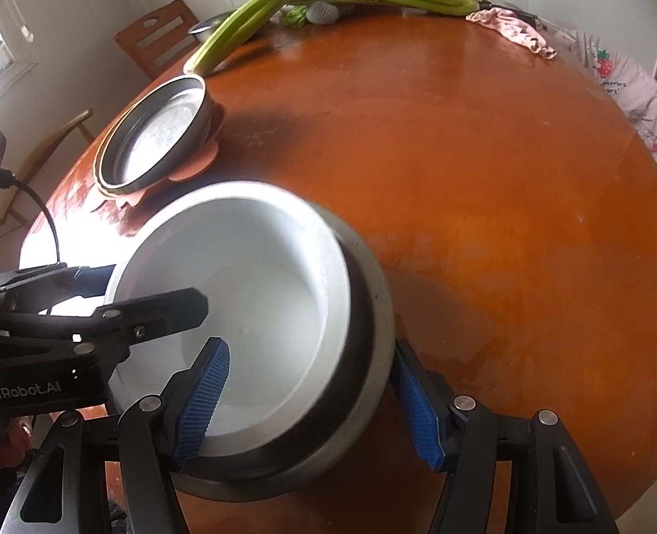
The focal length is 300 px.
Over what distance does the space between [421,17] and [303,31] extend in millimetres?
236

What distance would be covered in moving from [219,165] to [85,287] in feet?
0.522

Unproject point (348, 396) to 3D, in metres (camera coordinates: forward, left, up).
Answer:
(0.092, -0.007, -0.042)

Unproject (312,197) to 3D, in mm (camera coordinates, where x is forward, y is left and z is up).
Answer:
(207, 11, 48)

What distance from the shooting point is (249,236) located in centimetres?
13.4

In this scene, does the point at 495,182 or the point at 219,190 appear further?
the point at 495,182

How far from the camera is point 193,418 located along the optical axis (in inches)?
2.97

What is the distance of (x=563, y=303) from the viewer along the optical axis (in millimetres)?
140

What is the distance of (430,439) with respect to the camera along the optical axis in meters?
0.069

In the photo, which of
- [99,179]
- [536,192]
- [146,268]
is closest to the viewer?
[146,268]

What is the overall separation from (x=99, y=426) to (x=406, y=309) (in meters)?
0.147

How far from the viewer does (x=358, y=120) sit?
248 millimetres

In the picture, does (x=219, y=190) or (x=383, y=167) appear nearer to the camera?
(x=219, y=190)

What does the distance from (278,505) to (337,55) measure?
1.539 ft

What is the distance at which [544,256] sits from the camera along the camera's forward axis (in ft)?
0.516

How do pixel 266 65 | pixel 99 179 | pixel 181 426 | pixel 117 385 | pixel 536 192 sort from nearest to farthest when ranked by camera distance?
pixel 181 426 < pixel 117 385 < pixel 536 192 < pixel 99 179 < pixel 266 65

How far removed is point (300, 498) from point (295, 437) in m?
0.066

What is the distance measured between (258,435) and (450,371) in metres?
0.100

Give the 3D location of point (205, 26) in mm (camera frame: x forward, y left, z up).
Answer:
(451, 253, 517)

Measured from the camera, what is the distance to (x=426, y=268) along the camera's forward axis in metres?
0.167

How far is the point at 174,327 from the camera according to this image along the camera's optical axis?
11.5 cm

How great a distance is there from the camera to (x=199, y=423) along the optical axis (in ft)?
0.260

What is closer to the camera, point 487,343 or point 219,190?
point 219,190
